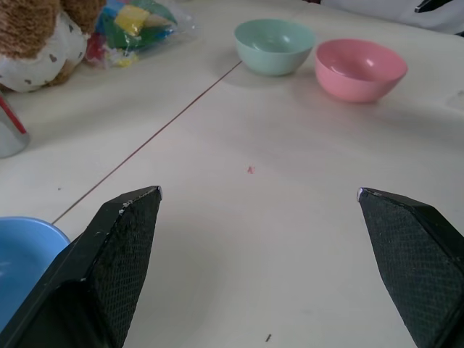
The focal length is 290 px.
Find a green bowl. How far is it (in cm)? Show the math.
Pixel: (272, 46)
Endpoints: (237, 47), (312, 47)
Apparent size = 312 - 237 = 75 px
Physical size ~ 11.5 cm
Distance from the camera = focal length * physical size / apparent size = 290 * 11.5 / 75 = 44.5 cm
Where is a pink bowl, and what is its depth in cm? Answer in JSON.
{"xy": [358, 70], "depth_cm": 42.5}
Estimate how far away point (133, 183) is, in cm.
29.1
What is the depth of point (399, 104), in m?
0.401
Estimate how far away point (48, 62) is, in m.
0.346
